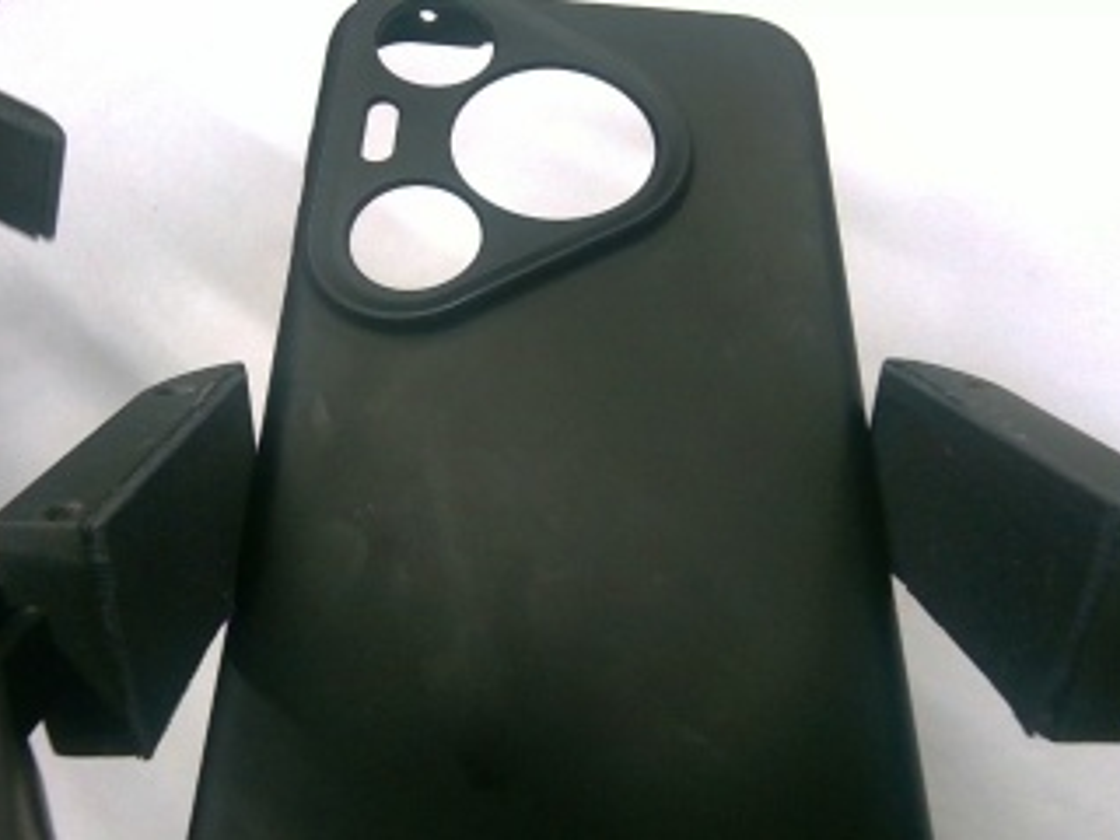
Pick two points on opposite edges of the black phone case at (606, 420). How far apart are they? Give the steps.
Real size ~ 7.1 cm
Edges: (267, 420), (862, 420)
Size in the image = 862 - 267 = 595 px
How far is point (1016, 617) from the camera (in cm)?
7.1
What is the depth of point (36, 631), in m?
0.063
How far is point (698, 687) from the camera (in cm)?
7.8
